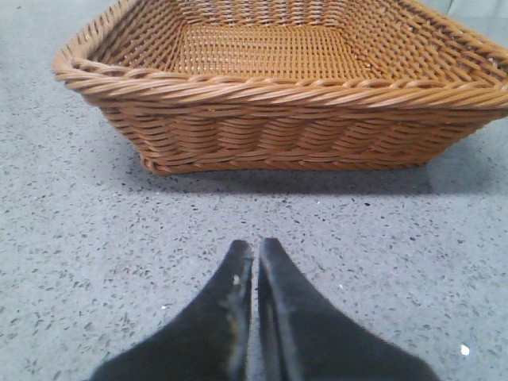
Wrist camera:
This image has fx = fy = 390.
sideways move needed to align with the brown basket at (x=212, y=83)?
Left: 1.7cm

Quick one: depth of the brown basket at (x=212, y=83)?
16.9cm

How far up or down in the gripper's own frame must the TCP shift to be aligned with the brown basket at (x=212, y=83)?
Up: 4.9cm

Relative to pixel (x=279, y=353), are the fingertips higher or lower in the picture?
Higher

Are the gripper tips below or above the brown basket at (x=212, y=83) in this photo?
Below

